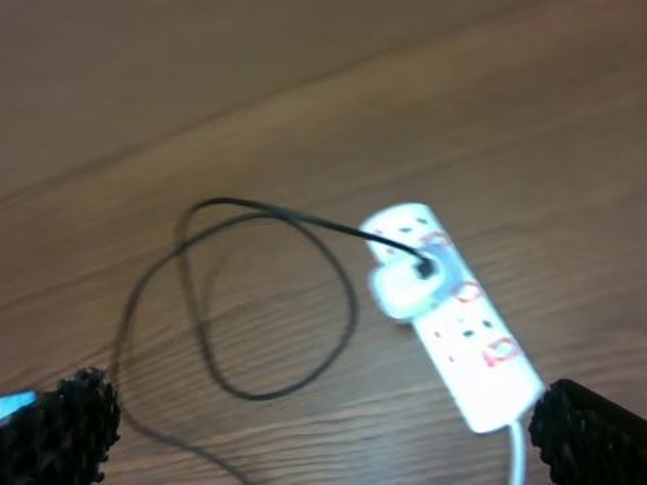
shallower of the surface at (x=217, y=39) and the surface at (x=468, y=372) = The surface at (x=468, y=372).
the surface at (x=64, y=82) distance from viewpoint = 49 cm.
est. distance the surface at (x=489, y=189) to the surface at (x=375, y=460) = 27 cm.
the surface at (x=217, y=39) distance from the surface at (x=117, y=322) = 33 cm.
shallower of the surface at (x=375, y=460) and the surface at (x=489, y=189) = The surface at (x=375, y=460).
